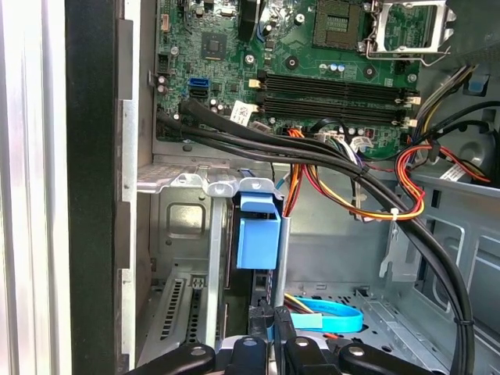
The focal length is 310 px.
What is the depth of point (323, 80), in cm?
28.3
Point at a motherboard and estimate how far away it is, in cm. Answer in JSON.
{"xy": [287, 58], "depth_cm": 27.9}
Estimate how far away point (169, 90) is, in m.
0.272
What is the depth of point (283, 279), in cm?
17.4
